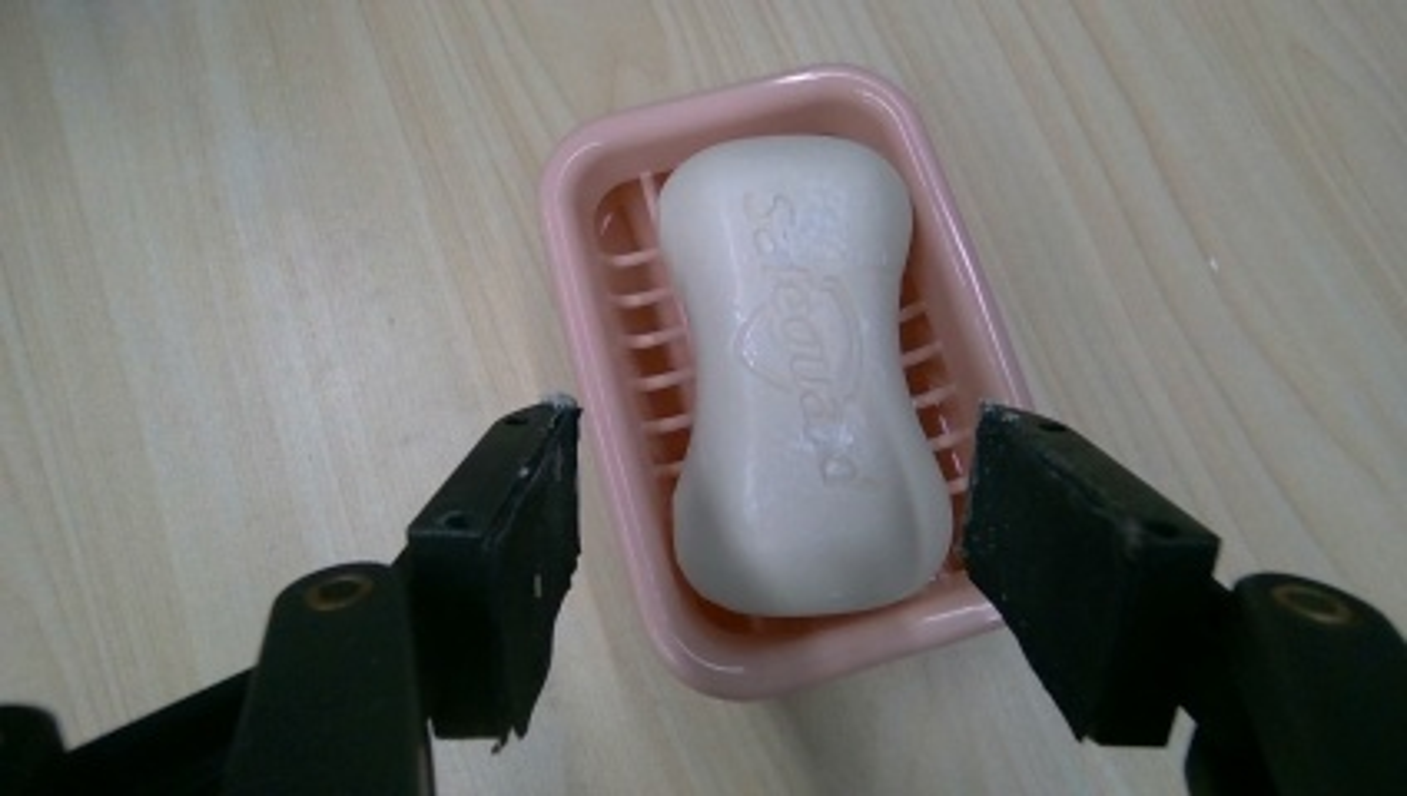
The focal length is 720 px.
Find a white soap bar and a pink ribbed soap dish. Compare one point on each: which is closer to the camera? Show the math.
White soap bar: at (801, 379), depth: about 12.6 cm
Pink ribbed soap dish: at (585, 200), depth: about 15.2 cm
Compare the depths: 12.6 < 15.2
Closer to the camera: white soap bar
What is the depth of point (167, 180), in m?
0.188
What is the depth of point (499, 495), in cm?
7.4
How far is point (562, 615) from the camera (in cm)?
16.4
